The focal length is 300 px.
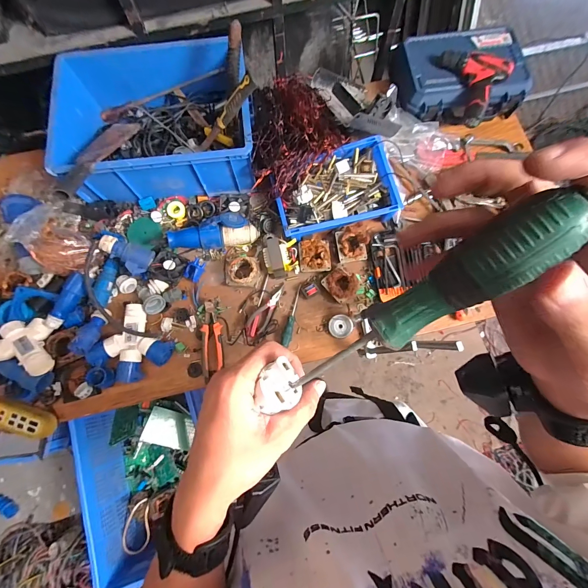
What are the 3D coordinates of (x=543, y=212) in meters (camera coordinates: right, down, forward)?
(0.103, -0.034, 0.126)

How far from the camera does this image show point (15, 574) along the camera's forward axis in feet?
3.981

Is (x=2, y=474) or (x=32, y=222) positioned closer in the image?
(x=32, y=222)

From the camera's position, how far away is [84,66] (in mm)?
831

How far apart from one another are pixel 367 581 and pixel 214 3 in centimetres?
117.3

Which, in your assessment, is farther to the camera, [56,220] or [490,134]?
[490,134]

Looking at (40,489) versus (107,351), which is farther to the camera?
(40,489)

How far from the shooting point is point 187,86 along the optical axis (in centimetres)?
90.6

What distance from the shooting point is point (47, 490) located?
135.0 centimetres

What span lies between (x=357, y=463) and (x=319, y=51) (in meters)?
1.427

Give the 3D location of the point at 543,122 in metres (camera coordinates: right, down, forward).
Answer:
(1.445, -0.993, 1.754)

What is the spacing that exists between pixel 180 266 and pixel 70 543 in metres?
1.329

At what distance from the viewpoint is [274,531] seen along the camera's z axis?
30.1 cm

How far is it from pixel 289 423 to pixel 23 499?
183.8cm

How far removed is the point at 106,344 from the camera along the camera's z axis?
754 mm

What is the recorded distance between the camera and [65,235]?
72.6cm

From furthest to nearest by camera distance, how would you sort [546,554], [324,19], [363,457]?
[324,19] > [363,457] > [546,554]

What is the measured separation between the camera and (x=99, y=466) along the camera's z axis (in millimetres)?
1137

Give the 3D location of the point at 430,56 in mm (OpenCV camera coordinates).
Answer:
(385, -669, 855)

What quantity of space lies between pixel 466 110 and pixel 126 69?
38.07 inches

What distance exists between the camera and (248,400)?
22.3 centimetres

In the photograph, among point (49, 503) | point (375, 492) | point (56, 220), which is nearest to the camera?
point (375, 492)

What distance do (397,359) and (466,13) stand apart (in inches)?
63.01
